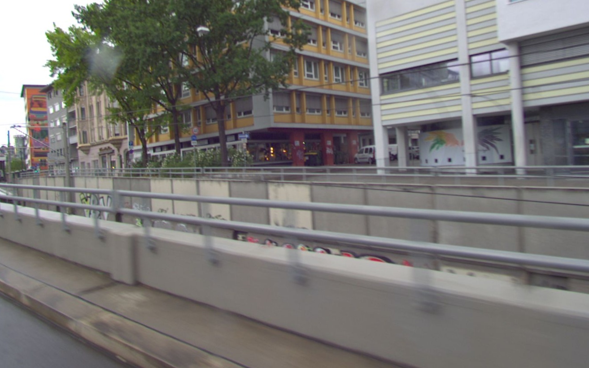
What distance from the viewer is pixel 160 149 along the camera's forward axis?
52.6m

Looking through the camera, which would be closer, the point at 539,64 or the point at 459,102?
the point at 539,64

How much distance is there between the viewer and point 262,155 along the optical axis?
146ft

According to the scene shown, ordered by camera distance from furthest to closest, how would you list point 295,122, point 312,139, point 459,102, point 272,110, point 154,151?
1. point 154,151
2. point 312,139
3. point 295,122
4. point 272,110
5. point 459,102

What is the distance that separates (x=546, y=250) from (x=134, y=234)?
17.8 m

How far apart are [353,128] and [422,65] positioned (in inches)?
909

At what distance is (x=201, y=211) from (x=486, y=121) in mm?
16404

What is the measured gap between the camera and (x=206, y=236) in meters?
17.6

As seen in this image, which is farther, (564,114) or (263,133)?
(263,133)

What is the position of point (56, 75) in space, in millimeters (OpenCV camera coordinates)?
(-22775, -10098, 41170)

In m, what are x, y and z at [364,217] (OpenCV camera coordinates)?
(1.94, 0.89, 12.70)

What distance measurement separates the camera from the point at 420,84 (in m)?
24.2

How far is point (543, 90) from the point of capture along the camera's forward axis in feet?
64.8

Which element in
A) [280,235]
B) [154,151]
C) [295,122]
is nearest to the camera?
[280,235]

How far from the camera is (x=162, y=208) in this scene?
19.7 m

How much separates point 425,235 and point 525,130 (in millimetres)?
11496

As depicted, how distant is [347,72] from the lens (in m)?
47.0

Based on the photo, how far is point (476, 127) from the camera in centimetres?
2268

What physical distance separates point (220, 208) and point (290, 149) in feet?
99.3

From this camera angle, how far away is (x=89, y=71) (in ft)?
130

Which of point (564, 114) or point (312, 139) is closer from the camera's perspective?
point (564, 114)

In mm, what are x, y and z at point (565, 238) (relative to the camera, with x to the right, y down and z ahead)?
(5607, 1095, 9661)

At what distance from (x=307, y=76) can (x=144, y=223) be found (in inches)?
1102
